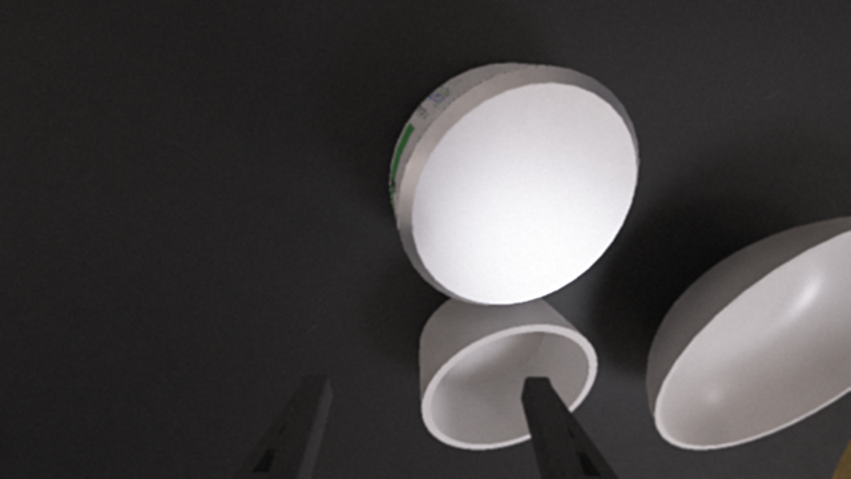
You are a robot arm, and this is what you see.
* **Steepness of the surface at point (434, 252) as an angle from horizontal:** 0°
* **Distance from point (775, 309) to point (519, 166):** 23.9 centimeters
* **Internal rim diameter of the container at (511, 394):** 7.7 centimeters
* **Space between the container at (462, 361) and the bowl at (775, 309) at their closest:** 3.6 centimeters
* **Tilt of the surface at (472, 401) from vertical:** 9°
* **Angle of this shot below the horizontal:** 59°
